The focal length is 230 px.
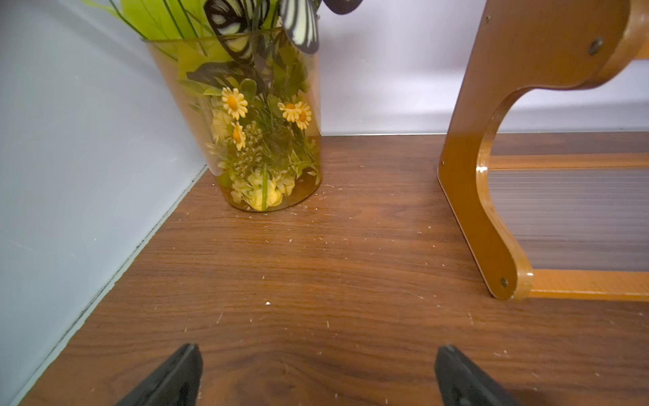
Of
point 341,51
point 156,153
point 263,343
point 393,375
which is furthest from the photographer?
point 341,51

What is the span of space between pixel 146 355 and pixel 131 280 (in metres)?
0.088

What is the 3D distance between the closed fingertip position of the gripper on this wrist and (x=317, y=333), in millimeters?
97

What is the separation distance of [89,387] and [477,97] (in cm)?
38.9

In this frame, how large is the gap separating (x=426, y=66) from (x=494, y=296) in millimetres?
353

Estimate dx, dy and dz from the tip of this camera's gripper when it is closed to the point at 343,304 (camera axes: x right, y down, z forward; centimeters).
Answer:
(1.6, 2.0, 10.5)

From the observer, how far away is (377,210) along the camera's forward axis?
0.917 ft

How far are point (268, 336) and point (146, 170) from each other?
286 millimetres

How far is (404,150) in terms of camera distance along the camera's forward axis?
0.373 m

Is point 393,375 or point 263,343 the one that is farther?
point 263,343

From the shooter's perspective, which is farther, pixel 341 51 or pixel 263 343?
pixel 341 51

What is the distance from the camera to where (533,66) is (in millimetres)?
147

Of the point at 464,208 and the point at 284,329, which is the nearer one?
the point at 284,329

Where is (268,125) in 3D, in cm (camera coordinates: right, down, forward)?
(-5.6, -8.8, 23.0)

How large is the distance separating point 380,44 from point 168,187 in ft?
1.301

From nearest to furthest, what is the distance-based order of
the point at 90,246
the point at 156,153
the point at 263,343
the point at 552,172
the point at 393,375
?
the point at 393,375, the point at 263,343, the point at 90,246, the point at 552,172, the point at 156,153

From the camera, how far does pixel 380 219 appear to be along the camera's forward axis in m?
0.269

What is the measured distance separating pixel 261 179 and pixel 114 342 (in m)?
0.188

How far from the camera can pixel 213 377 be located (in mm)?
168

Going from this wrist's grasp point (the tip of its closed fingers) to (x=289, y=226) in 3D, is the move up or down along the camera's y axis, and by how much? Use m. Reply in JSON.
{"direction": "up", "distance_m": 0.041}

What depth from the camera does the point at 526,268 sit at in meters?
0.165

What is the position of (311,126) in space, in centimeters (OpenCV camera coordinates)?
(-1.6, -9.9, 26.3)

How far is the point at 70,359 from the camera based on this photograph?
18.3 centimetres

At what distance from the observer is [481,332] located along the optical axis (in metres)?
0.176

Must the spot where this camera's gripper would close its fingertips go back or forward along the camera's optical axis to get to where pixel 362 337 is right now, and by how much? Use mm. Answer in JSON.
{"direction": "forward", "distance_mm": 85}

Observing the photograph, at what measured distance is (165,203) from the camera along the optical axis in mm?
341

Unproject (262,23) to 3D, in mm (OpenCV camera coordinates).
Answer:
(-50, -148, 184)
